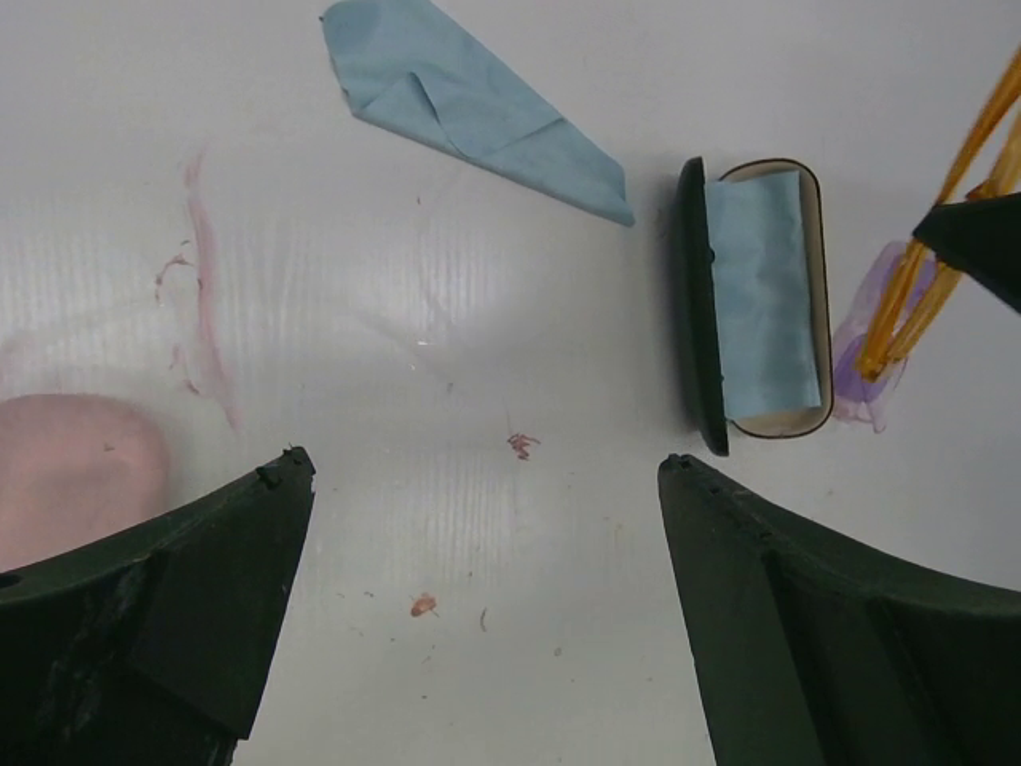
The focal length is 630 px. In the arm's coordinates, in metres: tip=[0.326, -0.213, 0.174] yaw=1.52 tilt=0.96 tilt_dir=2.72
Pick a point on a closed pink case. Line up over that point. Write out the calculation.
Closed pink case: at (72, 463)
Going straight down, the gripper lands at: (348, 431)
Error right in the image ≈ -0.101 m
Error up in the image ≈ -0.005 m
Image right, in the arm's axes = (cos(yaw), sin(yaw)) = (cos(1.52), sin(1.52)) = (0.051, 0.999)
Image up, in the arm's axes = (-sin(yaw), cos(yaw)) = (-0.999, 0.051)
Move = error right × image right + error up × image up = -0.101 × (0.051, 0.999) + (-0.005) × (-0.999, 0.051) = (0.000, -0.101) m
New position = tip + move = (0.326, -0.213) + (0.000, -0.101) = (0.326, -0.314) m
Distance to move = √(0.000² + (-0.101)²) = 0.101 m
Lined up before the move (within 0.02 m)? 0.101 ≥ 0.02, so no
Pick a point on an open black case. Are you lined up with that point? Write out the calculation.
Open black case: at (691, 321)
Going straight down, the gripper lands at: (348, 431)
Error right in the image ≈ 0.166 m
Error up in the image ≈ 0.052 m
Image right, in the arm's axes = (cos(yaw), sin(yaw)) = (cos(1.52), sin(1.52)) = (0.051, 0.999)
Image up, in the arm's axes = (-sin(yaw), cos(yaw)) = (-0.999, 0.051)
Move = error right × image right + error up × image up = 0.166 × (0.051, 0.999) + 0.052 × (-0.999, 0.051) = (-0.043, 0.168) m
New position = tip + move = (0.326, -0.213) + (-0.043, 0.168) = (0.283, -0.045) m
Distance to move = √((-0.043)² + 0.168²) = 0.173 m
Lined up (within 0.02 m)? 0.173 ≥ 0.02, so no
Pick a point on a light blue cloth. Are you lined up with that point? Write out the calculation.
Light blue cloth: at (461, 104)
Going straight down, the gripper lands at: (348, 431)
Error right in the image ≈ 0.050 m
Error up in the image ≈ 0.153 m
Image right, in the arm's axes = (cos(yaw), sin(yaw)) = (cos(1.52), sin(1.52)) = (0.051, 0.999)
Image up, in the arm's axes = (-sin(yaw), cos(yaw)) = (-0.999, 0.051)
Move = error right × image right + error up × image up = 0.050 × (0.051, 0.999) + 0.153 × (-0.999, 0.051) = (-0.150, 0.058) m
New position = tip + move = (0.326, -0.213) + (-0.150, 0.058) = (0.176, -0.155) m
Distance to move = √((-0.150)² + 0.058²) = 0.161 m
Lined up (within 0.02 m)? 0.161 ≥ 0.02, so no
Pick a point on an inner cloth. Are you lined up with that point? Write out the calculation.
Inner cloth: at (763, 278)
Going straight down, the gripper lands at: (348, 431)
Error right in the image ≈ 0.236 m
Error up in the image ≈ 0.082 m
Image right, in the arm's axes = (cos(yaw), sin(yaw)) = (cos(1.52), sin(1.52)) = (0.051, 0.999)
Image up, in the arm's axes = (-sin(yaw), cos(yaw)) = (-0.999, 0.051)
Move = error right × image right + error up × image up = 0.236 × (0.051, 0.999) + 0.082 × (-0.999, 0.051) = (-0.070, 0.240) m
New position = tip + move = (0.326, -0.213) + (-0.070, 0.240) = (0.256, 0.027) m
Distance to move = √((-0.070)² + 0.240²) = 0.250 m
Lined up (within 0.02 m)? 0.250 ≥ 0.02, so no
